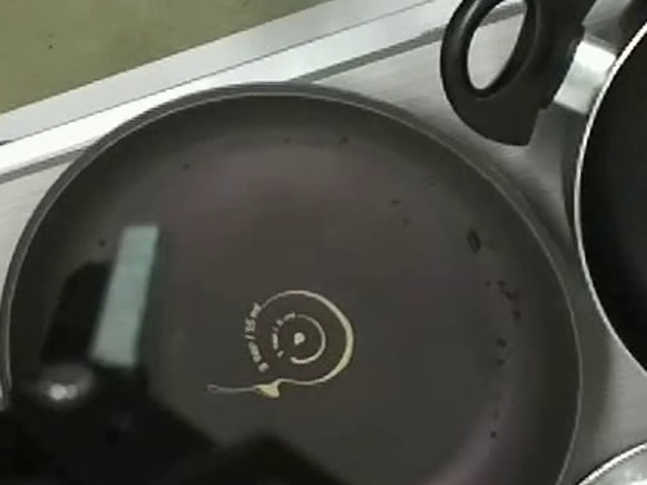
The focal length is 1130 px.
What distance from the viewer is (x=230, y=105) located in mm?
591

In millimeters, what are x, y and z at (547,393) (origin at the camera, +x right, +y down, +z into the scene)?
(118, 79, 616)

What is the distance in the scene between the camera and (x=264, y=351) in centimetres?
66.5

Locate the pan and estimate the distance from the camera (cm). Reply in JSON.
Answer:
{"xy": [391, 201], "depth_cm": 62.6}

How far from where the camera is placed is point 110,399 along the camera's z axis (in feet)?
0.38

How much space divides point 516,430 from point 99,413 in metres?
0.54

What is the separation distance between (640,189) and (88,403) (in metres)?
0.51

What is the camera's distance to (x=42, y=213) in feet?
1.97

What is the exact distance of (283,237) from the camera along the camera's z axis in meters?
0.64

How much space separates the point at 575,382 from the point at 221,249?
0.21 meters

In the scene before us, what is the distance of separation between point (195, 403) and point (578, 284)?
9.23 inches

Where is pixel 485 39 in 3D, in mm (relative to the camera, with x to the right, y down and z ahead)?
(80, -101, 560)

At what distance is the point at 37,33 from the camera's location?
1.58 metres

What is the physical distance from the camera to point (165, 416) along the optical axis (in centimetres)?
11.4

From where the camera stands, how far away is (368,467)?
26.55 inches
